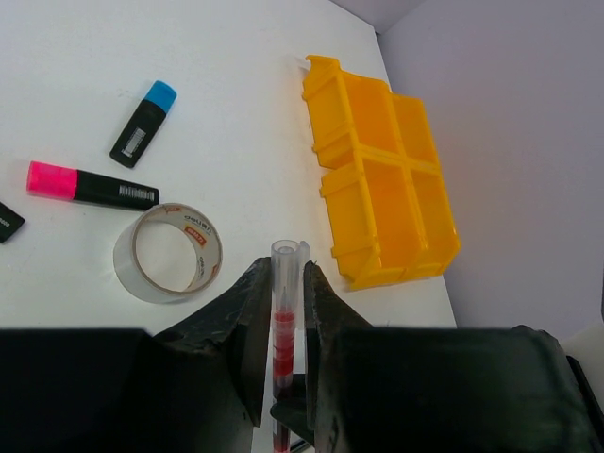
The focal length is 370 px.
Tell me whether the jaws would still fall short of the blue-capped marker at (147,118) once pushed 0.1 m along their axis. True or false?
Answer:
True.
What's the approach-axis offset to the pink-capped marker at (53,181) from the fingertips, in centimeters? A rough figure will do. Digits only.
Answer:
13
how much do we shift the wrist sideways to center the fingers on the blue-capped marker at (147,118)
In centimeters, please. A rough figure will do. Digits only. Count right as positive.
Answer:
-15
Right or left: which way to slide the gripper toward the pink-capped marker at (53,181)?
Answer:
left
